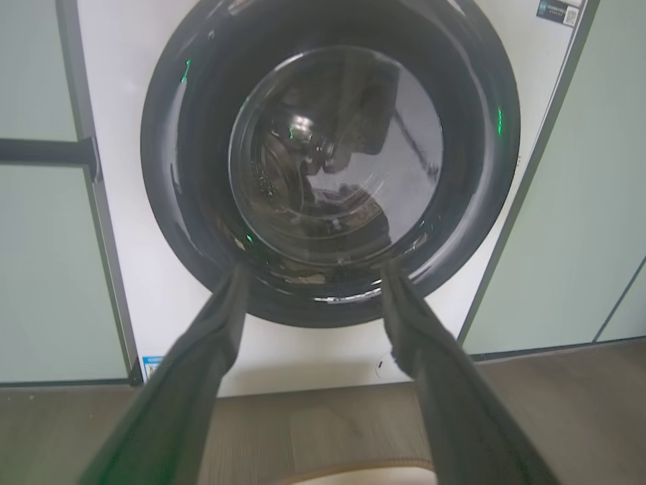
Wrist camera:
**Question:** What is the distance between the spot at pixel (414, 244) and the spot at pixel (225, 205), measured point to point (mm)? Roughly is fine. Digits only.
**Answer:** 285

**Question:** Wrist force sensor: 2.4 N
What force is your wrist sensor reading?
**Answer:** My wrist force sensor is reading 2.4 N.

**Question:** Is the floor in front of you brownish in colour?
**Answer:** Yes, the floor is a brownish colour.

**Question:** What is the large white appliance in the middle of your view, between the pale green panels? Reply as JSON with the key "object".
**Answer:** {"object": "front-loading washing machine"}

**Question:** Work out how far the spot at pixel (168, 213) is from the camera's viewpoint. (in mm) Roughly is fine. Digits only.
**Answer:** 403

**Question:** Between the dark round door near (328, 162) and the spot at pixel (73, 397), what's the distance (mm)? Roughly is fine. Digits only.
**Answer:** 644

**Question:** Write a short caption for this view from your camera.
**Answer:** Gripper facing a front-loading washing machine

